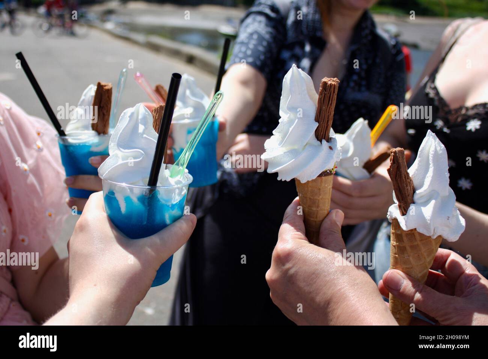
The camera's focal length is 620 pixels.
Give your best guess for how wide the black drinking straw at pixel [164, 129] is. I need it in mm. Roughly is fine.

8mm.

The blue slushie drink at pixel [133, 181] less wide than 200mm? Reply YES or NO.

YES.

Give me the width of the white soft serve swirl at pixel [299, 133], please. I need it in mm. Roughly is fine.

67mm.

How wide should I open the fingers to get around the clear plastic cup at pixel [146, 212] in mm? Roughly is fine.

80mm.

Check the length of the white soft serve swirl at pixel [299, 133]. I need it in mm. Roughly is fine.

113mm.

